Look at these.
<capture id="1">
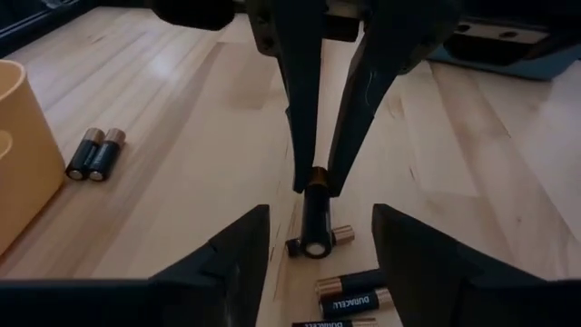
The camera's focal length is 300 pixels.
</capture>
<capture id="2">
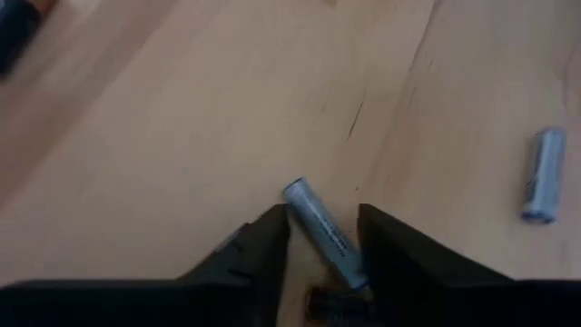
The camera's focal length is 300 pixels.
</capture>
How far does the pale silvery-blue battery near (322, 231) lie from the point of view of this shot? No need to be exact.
4 inches.
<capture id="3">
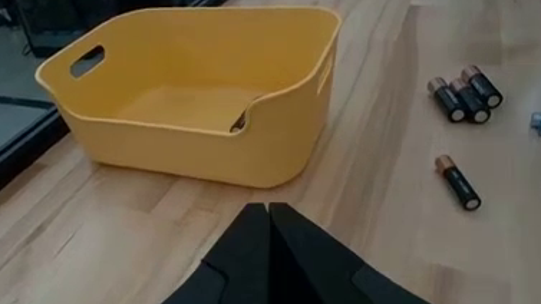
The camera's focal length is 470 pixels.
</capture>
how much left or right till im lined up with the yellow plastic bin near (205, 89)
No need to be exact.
1 inch to the left.
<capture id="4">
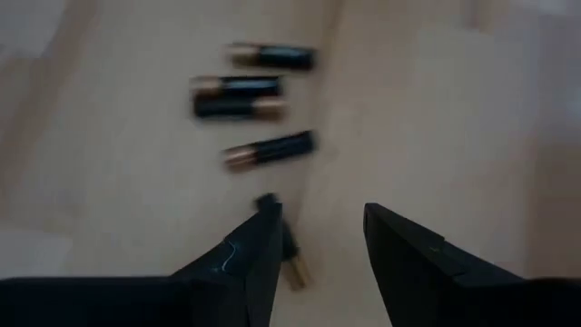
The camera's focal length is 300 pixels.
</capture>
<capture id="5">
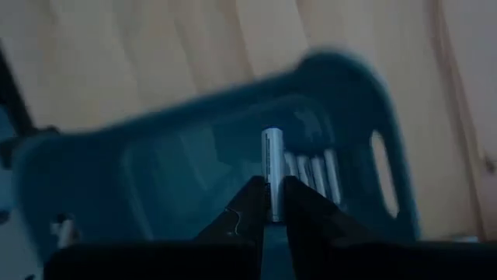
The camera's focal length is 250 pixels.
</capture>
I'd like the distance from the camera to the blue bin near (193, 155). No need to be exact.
8 inches.
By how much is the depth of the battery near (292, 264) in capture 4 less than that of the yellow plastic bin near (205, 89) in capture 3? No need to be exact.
12 inches.
